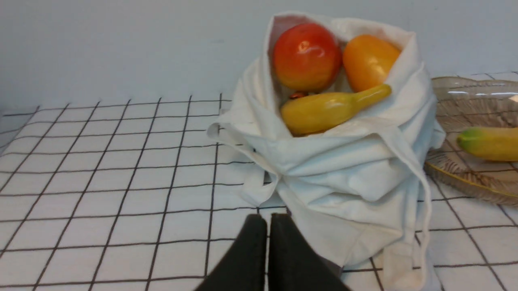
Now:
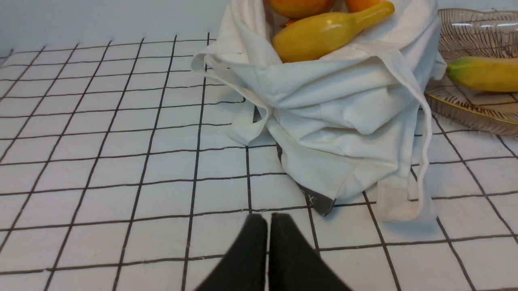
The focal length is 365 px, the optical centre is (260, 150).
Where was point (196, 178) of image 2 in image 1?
[210, 239]
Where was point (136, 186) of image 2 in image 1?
[154, 245]
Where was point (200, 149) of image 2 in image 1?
[213, 209]
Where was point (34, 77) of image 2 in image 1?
[58, 134]
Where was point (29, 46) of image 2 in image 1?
[54, 103]
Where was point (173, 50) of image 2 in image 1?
[188, 110]
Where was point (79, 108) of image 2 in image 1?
[101, 165]
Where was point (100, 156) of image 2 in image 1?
[120, 213]
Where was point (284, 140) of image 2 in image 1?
[293, 204]
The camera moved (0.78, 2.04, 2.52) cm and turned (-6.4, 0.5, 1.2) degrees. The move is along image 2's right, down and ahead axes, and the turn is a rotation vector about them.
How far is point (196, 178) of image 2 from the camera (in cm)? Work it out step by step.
In image 1: (210, 239)
Lens distortion: small
Corrected for the turn = (210, 239) rotated by (6.4, -0.5, -1.2) degrees = (209, 198)
Shift in y = 198 − 178 = 20 px
Pixels from centre = 198 − 150 = 48 px
Depth = (focal length × move down − pixels from centre × move ahead) / shift = (365 × 2.04 − 48 × 2.52) / 20 = (744.6 − 120.96) / 20 = 623.64 / 20 = 31.2 cm
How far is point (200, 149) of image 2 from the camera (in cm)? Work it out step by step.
In image 1: (213, 209)
Lens distortion: small
Corrected for the turn = (213, 209) rotated by (6.4, -0.5, -1.2) degrees = (211, 169)
Shift in y = 169 − 149 = 20 px
Pixels from centre = 169 − 150 = 19 px
Depth = (focal length × move down − pixels from centre × move ahead) / shift = (365 × 2.04 − 19 × 2.52) / 20 = (744.6 − 47.88) / 20 = 696.72 / 20 = 34.8 cm
